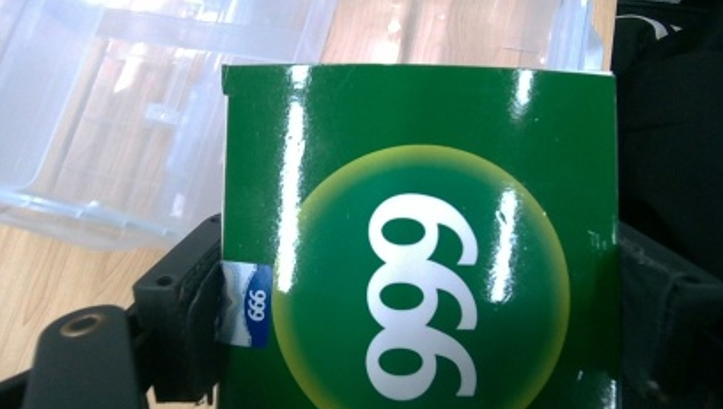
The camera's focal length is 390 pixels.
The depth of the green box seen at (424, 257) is seven centimetres.
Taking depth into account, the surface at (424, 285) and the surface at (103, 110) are thirty-seven centimetres apart.
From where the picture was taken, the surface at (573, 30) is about twenty-one centimetres away.
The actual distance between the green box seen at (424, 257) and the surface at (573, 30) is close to twenty centimetres.
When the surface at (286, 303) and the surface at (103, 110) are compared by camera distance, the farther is the surface at (103, 110).
